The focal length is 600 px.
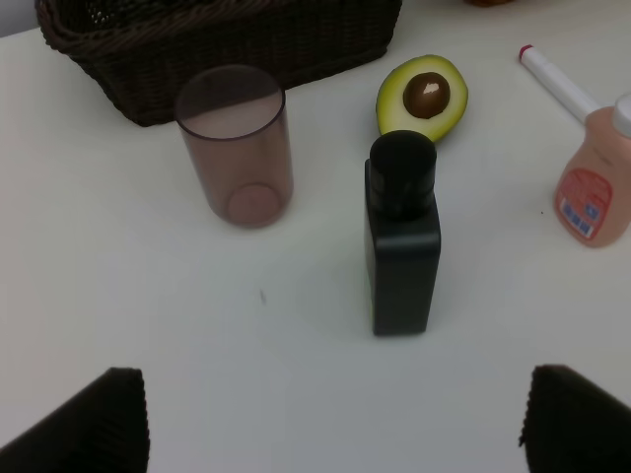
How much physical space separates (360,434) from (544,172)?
251mm

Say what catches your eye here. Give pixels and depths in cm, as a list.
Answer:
- dark green plastic pump bottle [403,251]: 29.5 cm

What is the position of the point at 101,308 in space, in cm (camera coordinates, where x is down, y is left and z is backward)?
(4.5, 14.5, -39.6)

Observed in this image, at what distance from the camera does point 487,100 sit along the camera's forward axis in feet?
1.684

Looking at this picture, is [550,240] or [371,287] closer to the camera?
[371,287]

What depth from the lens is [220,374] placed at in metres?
0.367

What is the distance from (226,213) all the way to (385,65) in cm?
22.5

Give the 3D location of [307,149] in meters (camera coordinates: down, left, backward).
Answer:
(-0.074, 0.011, -0.482)

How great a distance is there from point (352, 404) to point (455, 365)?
6.9cm

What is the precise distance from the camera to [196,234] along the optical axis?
0.432 meters

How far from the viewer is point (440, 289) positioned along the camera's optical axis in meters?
0.401

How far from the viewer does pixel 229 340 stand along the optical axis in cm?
38.1

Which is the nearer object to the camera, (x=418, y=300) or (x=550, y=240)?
(x=418, y=300)

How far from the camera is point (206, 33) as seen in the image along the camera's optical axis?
0.437 metres

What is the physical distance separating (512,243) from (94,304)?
28.8 cm

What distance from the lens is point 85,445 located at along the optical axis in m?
0.095

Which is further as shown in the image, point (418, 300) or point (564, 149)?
point (564, 149)

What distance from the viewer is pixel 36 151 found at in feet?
1.583
